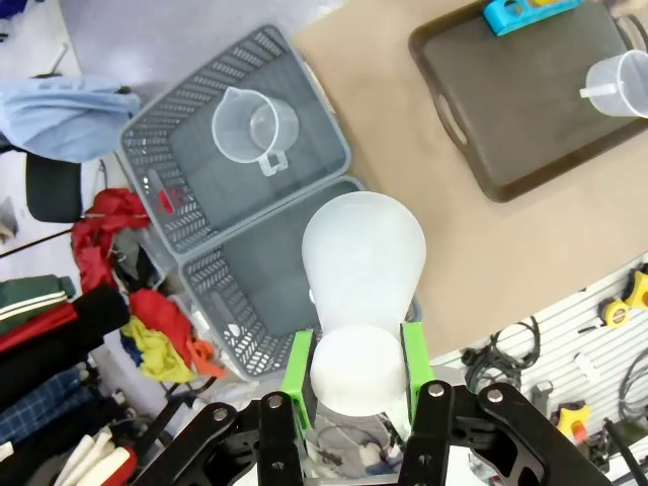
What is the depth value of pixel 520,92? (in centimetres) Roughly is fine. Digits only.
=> 47
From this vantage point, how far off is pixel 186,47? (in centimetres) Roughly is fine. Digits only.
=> 142
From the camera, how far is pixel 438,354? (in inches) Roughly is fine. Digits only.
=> 25
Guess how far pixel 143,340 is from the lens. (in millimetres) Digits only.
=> 1567
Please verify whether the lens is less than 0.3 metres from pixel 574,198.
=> No
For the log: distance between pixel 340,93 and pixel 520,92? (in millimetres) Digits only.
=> 279
